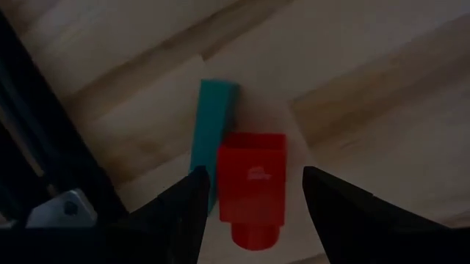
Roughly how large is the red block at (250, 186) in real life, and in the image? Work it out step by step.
Real span ≈ 6.0 cm
Edges: (249, 248), (252, 133)
Span in pixels = √((252 - 249)² + (248 - 133)²) = 115 px
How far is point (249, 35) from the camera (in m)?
0.12
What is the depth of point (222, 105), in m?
0.11
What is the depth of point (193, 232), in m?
0.08
